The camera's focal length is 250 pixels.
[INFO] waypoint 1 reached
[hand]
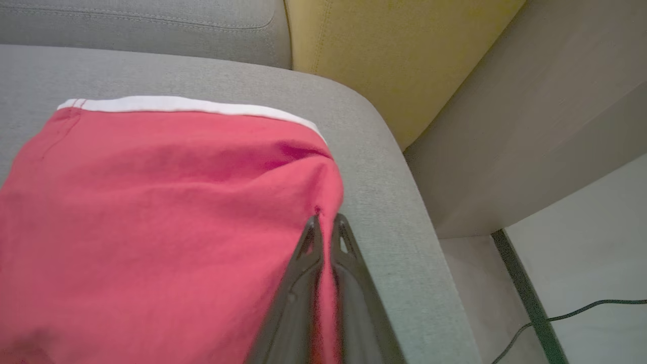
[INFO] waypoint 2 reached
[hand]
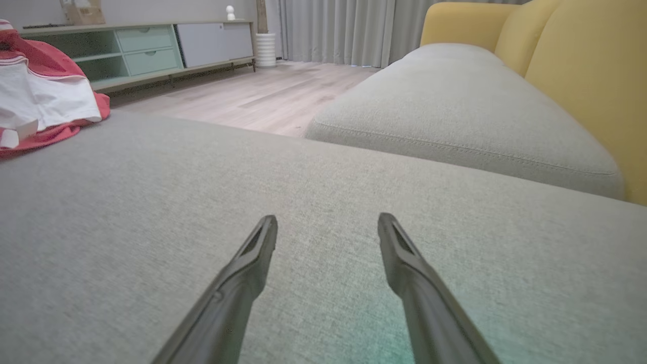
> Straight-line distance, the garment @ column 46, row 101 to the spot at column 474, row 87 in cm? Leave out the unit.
79.4
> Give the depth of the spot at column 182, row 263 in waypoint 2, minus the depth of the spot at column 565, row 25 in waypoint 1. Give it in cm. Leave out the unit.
-17.1
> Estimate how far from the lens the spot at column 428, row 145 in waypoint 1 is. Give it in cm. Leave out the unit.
54.8
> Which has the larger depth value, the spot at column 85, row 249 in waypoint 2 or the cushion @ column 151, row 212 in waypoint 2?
cushion @ column 151, row 212 in waypoint 2
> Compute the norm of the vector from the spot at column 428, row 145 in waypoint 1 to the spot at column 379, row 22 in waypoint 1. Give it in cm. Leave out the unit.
29.6
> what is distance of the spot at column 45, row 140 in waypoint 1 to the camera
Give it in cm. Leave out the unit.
14.8
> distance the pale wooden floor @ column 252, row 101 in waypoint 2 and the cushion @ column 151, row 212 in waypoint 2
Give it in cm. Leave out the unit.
187.2
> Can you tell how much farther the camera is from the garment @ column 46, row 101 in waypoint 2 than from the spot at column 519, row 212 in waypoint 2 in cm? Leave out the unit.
10.3
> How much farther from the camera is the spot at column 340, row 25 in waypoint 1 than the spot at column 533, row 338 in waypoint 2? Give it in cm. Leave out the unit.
22.9
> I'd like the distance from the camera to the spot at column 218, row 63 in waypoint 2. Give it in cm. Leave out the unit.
234.7
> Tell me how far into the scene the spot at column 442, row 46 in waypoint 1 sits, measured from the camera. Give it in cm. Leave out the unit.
36.3
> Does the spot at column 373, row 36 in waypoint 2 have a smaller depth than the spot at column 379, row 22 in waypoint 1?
no
